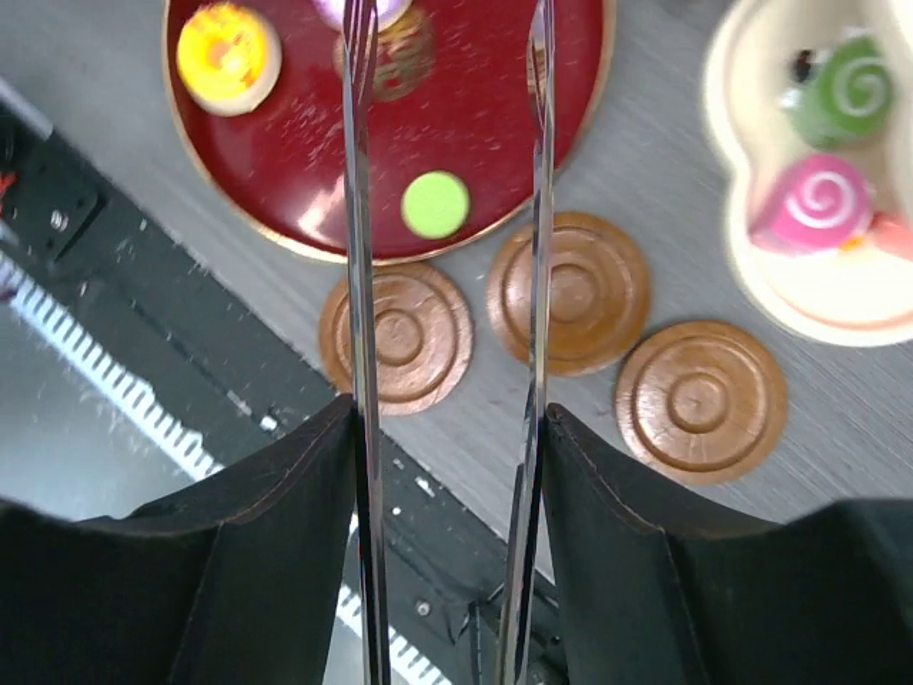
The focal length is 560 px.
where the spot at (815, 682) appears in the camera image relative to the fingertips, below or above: below
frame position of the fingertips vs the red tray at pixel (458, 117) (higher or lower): lower
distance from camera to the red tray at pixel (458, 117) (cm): 37.9
